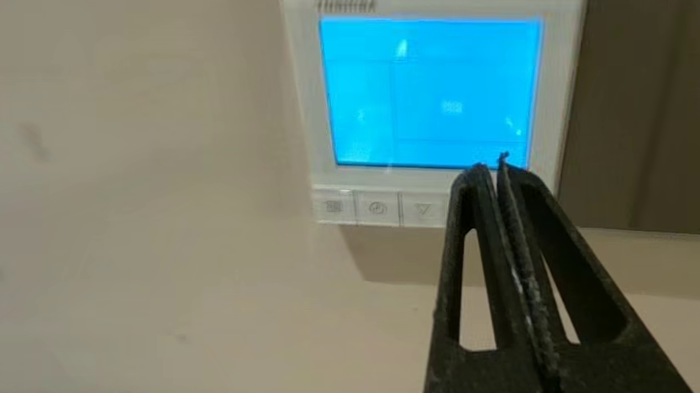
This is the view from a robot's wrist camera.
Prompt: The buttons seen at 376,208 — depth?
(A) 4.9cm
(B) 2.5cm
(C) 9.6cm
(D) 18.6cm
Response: (D)

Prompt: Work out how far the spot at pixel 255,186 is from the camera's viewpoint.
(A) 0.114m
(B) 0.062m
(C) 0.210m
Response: (C)

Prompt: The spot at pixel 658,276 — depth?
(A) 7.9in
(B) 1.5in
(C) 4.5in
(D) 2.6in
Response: (A)

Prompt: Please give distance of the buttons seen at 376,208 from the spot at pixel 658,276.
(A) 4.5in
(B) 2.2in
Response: (A)

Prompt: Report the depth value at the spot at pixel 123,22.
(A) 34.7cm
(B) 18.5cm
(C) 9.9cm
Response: (B)

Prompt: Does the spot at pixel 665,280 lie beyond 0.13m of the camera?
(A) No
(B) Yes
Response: (B)

